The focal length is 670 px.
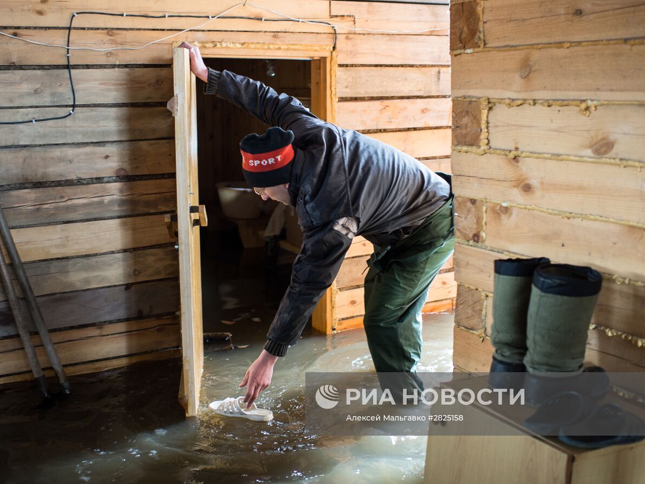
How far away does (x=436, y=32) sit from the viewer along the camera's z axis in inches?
180

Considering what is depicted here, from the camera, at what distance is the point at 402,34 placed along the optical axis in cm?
446

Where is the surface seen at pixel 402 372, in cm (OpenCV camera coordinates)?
(42, 69, 356)

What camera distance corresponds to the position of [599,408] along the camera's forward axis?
1781 mm

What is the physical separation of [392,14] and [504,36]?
2.39 meters

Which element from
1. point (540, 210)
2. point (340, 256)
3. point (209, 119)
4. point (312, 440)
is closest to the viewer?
point (540, 210)

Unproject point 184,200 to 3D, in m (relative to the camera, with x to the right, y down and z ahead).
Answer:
(-0.66, -0.20, 3.18)

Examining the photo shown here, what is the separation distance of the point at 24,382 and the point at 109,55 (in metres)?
1.89

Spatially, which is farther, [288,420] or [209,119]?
[209,119]

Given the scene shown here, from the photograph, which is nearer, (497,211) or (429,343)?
(497,211)

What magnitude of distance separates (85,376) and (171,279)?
75 cm

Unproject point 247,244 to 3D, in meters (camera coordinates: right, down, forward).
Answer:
(-0.78, 0.03, 6.96)

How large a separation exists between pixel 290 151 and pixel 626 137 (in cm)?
128

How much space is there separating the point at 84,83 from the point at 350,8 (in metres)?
1.71

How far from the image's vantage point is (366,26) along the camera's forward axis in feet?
14.1

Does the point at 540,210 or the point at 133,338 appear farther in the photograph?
the point at 133,338

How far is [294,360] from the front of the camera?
4156 mm

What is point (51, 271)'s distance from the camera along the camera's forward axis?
374cm

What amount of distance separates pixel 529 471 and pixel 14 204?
9.74ft

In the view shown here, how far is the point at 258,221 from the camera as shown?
6.91 meters

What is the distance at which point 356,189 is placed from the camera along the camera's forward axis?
2.86 meters

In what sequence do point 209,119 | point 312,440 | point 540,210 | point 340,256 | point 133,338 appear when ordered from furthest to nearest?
point 209,119 > point 133,338 > point 312,440 > point 340,256 > point 540,210

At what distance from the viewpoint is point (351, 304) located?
15.3ft
